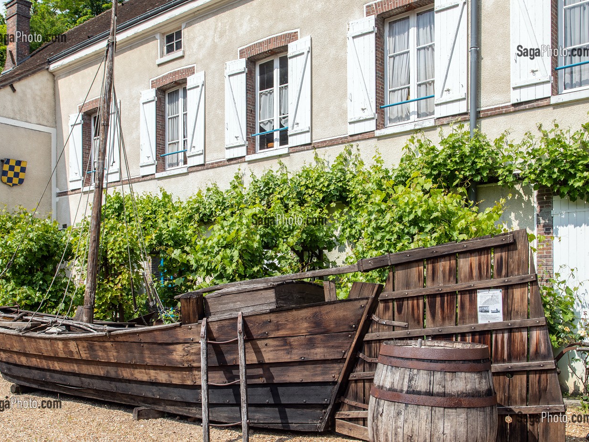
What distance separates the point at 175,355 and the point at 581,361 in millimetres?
4638

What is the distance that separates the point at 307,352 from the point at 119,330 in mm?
2123

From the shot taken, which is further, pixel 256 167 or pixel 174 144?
pixel 174 144

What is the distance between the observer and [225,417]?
5.18 metres

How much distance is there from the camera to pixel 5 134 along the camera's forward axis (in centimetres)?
1418

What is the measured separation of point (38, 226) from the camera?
1108 centimetres

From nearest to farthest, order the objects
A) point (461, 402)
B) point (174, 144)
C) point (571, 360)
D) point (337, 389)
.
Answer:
1. point (461, 402)
2. point (337, 389)
3. point (571, 360)
4. point (174, 144)

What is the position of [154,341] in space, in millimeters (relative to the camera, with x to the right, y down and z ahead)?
(-1354, 1163, 5338)

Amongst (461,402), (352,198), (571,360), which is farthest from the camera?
(352,198)

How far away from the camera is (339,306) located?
4617 mm

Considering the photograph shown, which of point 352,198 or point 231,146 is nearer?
point 352,198

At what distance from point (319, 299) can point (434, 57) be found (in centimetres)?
438

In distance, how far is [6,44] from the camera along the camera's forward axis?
737 inches

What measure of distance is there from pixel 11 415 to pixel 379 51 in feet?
23.1

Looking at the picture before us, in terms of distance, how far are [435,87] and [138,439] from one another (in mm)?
5908

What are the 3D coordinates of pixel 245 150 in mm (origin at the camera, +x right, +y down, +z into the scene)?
(-915, -1321, 10421)

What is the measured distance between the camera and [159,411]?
19.1ft

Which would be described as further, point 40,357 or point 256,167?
point 256,167

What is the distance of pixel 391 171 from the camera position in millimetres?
7905

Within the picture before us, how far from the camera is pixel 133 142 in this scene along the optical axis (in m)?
12.9

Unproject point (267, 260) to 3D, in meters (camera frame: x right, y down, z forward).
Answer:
(-0.38, 0.55, 7.76)

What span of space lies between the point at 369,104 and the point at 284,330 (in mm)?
4868

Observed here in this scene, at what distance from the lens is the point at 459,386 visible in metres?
3.61
